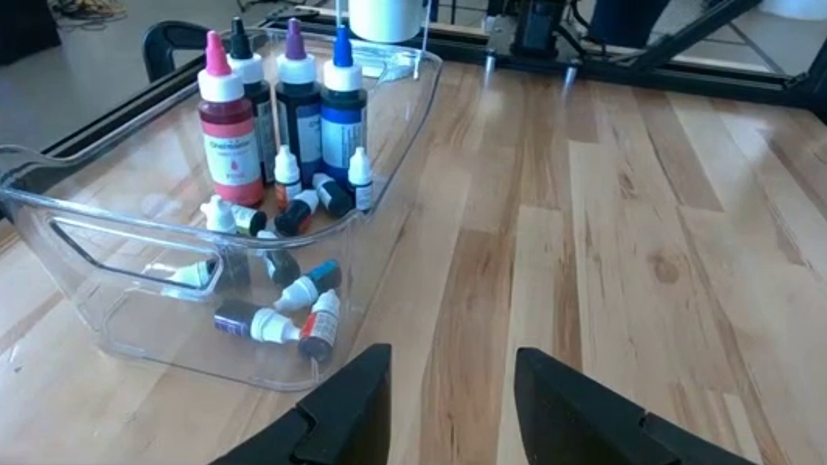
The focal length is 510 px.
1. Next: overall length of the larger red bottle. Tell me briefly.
11.5 cm.
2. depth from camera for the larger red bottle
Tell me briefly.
33.1 cm from the camera.
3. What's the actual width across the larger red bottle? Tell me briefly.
About 3.4 cm.
